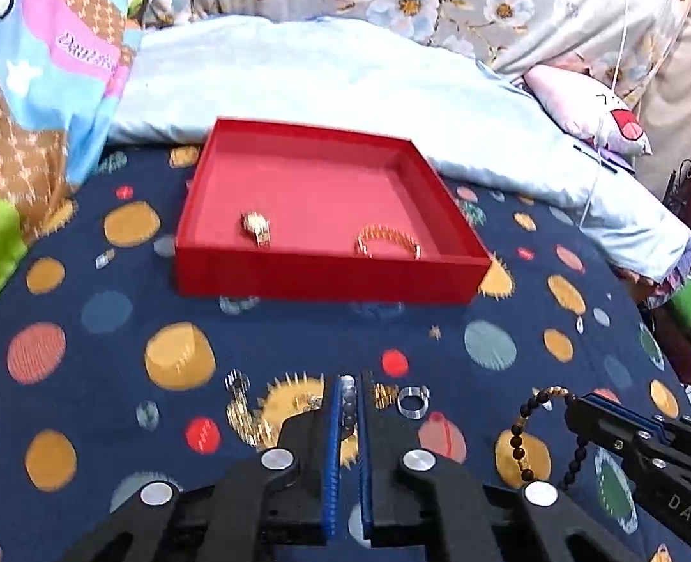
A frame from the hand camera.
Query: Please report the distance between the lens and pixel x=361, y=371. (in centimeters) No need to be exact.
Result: 26 centimeters
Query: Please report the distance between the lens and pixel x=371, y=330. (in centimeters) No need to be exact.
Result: 29 centimeters
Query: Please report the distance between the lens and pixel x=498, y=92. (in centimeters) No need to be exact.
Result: 102 centimeters
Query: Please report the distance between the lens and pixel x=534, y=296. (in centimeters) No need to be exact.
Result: 37 centimeters
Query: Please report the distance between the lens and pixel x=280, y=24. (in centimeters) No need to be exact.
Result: 95 centimeters
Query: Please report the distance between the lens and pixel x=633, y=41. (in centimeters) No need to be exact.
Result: 86 centimeters
